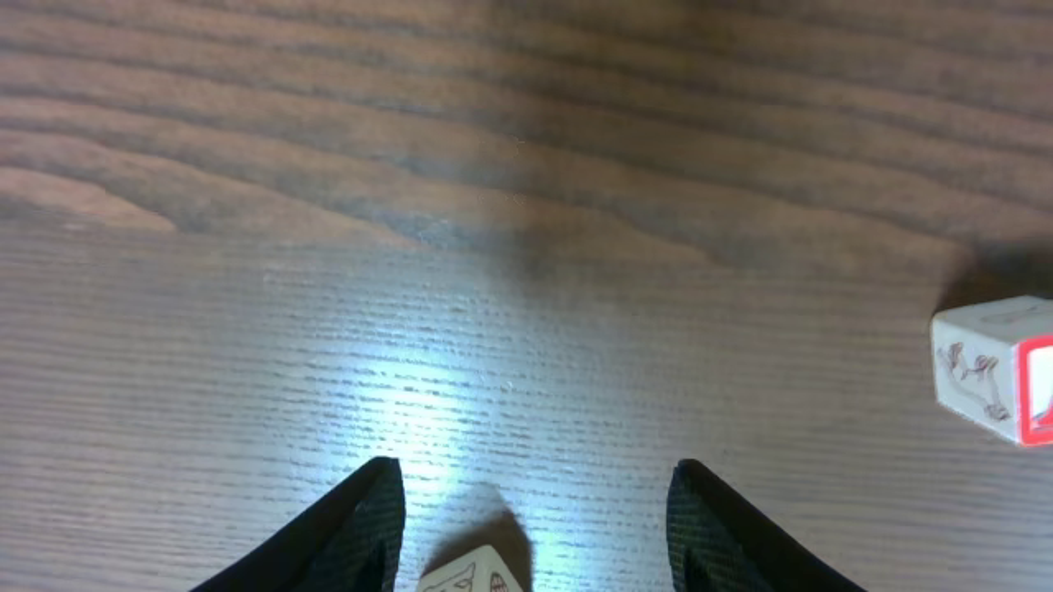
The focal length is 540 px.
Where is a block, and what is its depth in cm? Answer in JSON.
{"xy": [992, 337], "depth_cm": 14.0}
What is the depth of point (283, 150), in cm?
15.5
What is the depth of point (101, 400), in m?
0.17
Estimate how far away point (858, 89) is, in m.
0.15
